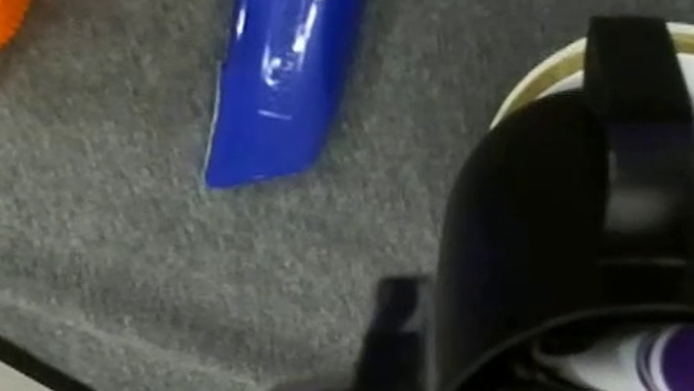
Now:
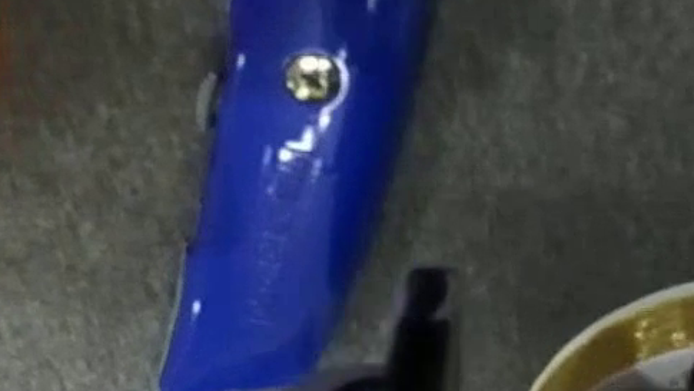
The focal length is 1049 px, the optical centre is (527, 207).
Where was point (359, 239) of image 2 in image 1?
[344, 50]
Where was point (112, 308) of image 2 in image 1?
[166, 124]
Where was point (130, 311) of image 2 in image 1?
[180, 125]
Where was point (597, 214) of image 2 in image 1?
[513, 25]
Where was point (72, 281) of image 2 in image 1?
[136, 103]
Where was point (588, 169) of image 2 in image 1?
out of view
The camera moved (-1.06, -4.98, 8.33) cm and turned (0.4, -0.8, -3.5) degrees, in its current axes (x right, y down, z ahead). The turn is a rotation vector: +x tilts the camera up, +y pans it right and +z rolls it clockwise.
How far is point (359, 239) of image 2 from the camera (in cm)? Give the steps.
Same point in image 1: (344, 50)
Lens distortion: small
With the camera's turn undone = (344, 50) rotated by (-0.4, 0.8, 3.5) degrees = (369, 47)
Parallax in y = 47 − 239 = -192 px
Pixels from centre = 47 − 207 = -160 px
Depth = (focal length × move down − pixels from centre × move ahead) ÷ parallax = (1049 × (-4.98) − (-160) × 8.33) ÷ (-192) = (-5224.02 − (-1332.8)) ÷ (-192) = -3891.22 ÷ (-192) = 20.3 cm
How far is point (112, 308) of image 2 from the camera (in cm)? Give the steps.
Same point in image 1: (166, 124)
Lens distortion: small
With the camera's turn undone = (166, 124) rotated by (-0.4, 0.8, 3.5) degrees = (188, 110)
Parallax in y = 110 − 308 = -198 px
Pixels from centre = 110 − 207 = -97 px
Depth = (focal length × move down − pixels from centre × move ahead) ÷ parallax = (1049 × (-4.98) − (-97) × 8.33) ÷ (-198) = (-5224.02 − (-808.01)) ÷ (-198) = -4416.01 ÷ (-198) = 22.3 cm
